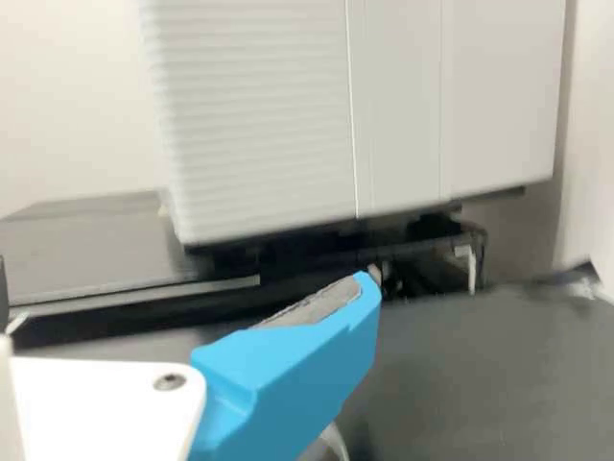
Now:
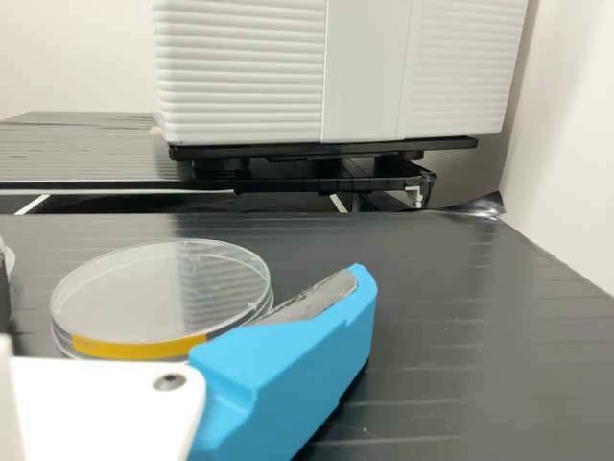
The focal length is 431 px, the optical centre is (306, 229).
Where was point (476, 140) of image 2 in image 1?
[523, 187]
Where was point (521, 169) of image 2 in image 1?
[583, 216]
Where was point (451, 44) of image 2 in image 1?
[489, 91]
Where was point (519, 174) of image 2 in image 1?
[581, 221]
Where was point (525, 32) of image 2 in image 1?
[564, 67]
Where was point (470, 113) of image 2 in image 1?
[518, 162]
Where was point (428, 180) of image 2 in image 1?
[479, 240]
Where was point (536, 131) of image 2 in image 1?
[596, 172]
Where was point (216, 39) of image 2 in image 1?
[230, 122]
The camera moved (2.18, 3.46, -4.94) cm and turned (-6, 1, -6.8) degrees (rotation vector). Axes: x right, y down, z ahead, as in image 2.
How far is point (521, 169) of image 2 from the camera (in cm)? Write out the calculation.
In image 1: (583, 216)
Lens distortion: small
Without the rotation = (583, 216) rotated by (6, -1, 6.8) degrees = (576, 203)
Shift in x = 576 - 521 = 55 px
Pixels from centre = 576 - 306 = 270 px
Depth = (focal length * move right - pixels from centre * move ahead) / shift = (431 * 2.18 - 270 * (-4.94)) / 55 = (939.58 - (-1333.8)) / 55 = 2273.38 / 55 = 41.3 cm
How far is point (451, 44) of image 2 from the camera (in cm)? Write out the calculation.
In image 1: (489, 91)
Lens distortion: small
Without the rotation = (489, 91) rotated by (6, -1, 6.8) degrees = (505, 64)
Shift in x = 505 - 451 = 54 px
Pixels from centre = 505 - 306 = 199 px
Depth = (focal length * move right - pixels from centre * move ahead) / shift = (431 * 2.18 - 199 * (-4.94)) / 54 = (939.58 - (-983.06)) / 54 = 1922.64 / 54 = 35.6 cm
